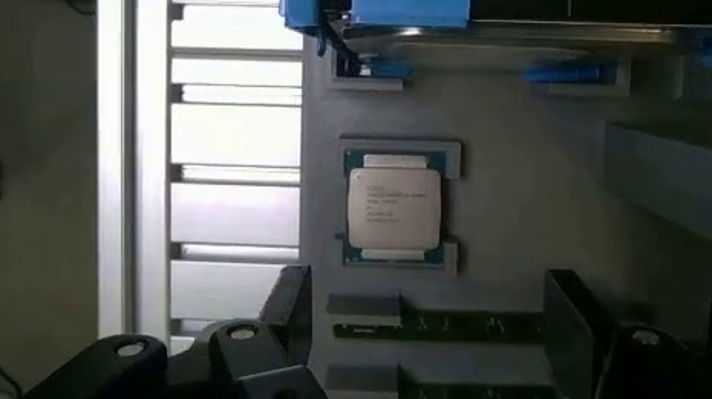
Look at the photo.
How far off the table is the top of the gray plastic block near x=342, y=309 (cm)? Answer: approximately 3.0 centimeters
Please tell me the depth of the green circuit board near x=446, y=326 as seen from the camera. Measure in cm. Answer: approximately 27.8 centimeters
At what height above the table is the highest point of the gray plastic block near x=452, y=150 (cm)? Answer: approximately 1.8 centimeters
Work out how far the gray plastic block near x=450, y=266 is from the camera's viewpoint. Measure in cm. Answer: approximately 27.9 centimeters
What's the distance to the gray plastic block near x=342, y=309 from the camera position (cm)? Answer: approximately 27.5 centimeters
